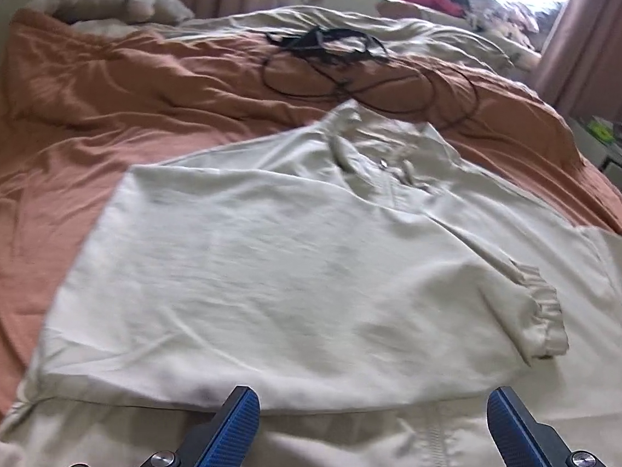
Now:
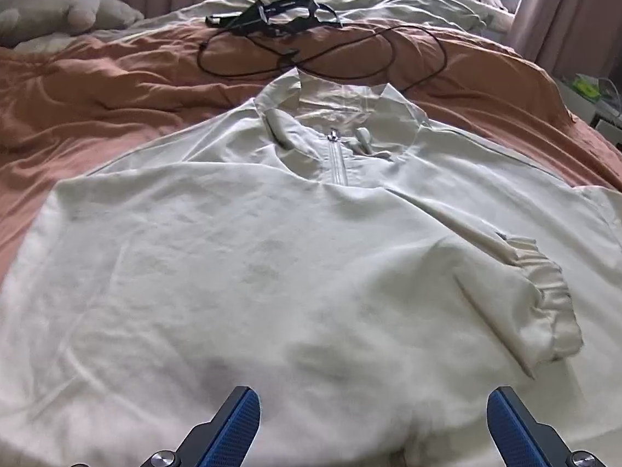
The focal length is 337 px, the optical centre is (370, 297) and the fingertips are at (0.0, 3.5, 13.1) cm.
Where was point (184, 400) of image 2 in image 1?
[277, 356]
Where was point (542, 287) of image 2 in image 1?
[540, 302]
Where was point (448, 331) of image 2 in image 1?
[471, 325]
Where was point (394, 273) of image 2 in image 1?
[437, 280]
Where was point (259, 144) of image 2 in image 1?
[324, 164]
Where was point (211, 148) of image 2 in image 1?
[287, 163]
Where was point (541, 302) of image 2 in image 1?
[539, 313]
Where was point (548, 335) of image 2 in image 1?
[542, 336]
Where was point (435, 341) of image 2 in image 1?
[462, 331]
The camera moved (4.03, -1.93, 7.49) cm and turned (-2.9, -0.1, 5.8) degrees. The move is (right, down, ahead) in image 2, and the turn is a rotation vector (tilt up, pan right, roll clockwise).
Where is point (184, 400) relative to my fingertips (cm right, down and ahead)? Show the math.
Same point in image 1: (277, 356)
Lens distortion: too large to triangulate
Depth by eye: about 15.7 cm
Right of the camera: about -10.1 cm
Down from the camera: about 5.6 cm
Offset = (right, down, depth) - fingertips = (-10.1, 5.6, 15.7) - (0.0, 3.5, 13.1) = (-10.1, 2.1, 2.6) cm
Would closing now pinch that exact spot? no
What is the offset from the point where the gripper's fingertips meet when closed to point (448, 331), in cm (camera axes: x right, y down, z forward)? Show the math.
Same point in image 1: (471, 325)
Lens distortion: small
Without the rotation = (471, 325) rotated by (2.9, 0.1, -5.8) degrees = (473, 298)
Shift in y = 298 - 331 = -33 px
Pixels from centre = 298 - 297 = 1 px
Depth = (focal length * move down - pixels from centre * move ahead) / shift = (337 * (-1.93) - 1 * 7.49) / (-33) = (-650.41 - 7.49) / (-33) = -657.9 / (-33) = 19.9 cm
Right of the camera = (x - centre x) * depth / focal length = (448 - 370) * 19.9 / 337 = 4.6 cm
Down from the camera = (y - centre y) * depth / focal length = (331 - 297) * 19.9 / 337 = 2.0 cm
Offset = (right, down, depth) - fingertips = (4.6, 2.0, 19.9) - (0.0, 3.5, 13.1) = (4.6, -1.5, 6.8) cm
Would closing now pinch that exact spot? no
